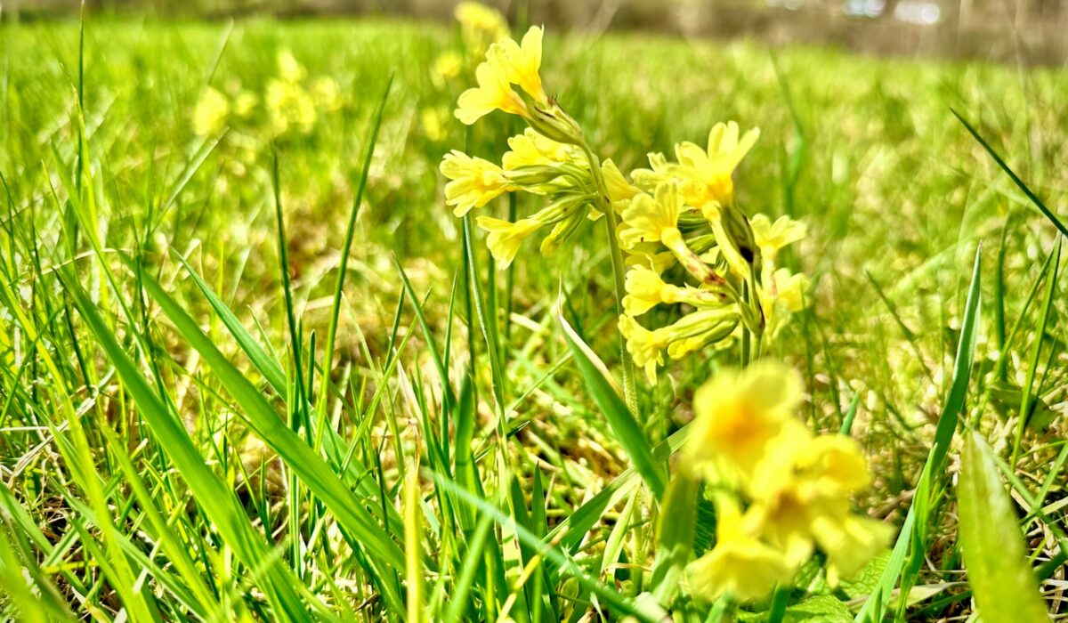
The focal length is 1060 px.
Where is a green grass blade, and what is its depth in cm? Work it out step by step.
Location: (614, 409)
Opposite edges: (559, 311), (663, 493)
Apparent size = √((663 - 559)² + (493 - 311)²) = 210 px
Physical size ≈ 4.6 cm
Depth = focal length · physical size / apparent size = 1060 · 4.6 / 210 = 23.2 cm
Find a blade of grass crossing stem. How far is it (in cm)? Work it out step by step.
Location: (348, 248)
Opposite edges: (319, 418), (390, 78)
Apparent size = √((390 - 319)² + (418 - 78)²) = 347 px
Physical size ≈ 9.6 cm
Depth = focal length · physical size / apparent size = 1060 · 9.6 / 347 = 29.3 cm
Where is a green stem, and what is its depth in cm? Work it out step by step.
Location: (615, 275)
Opposite edges: (583, 142), (636, 416)
Apparent size = √((636 - 583)² + (416 - 142)²) = 279 px
Physical size ≈ 7.4 cm
Depth = focal length · physical size / apparent size = 1060 · 7.4 / 279 = 28.1 cm
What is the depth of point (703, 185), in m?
0.248
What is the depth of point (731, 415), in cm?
19.8
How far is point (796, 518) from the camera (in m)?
0.202
